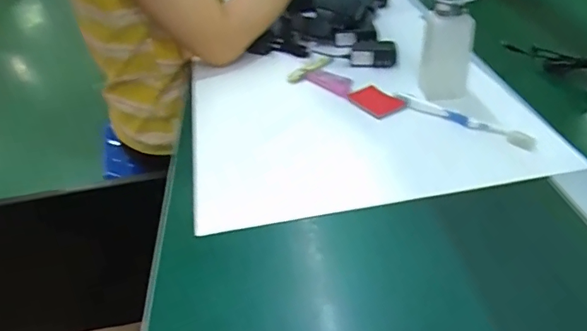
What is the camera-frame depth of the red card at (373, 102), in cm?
64.9
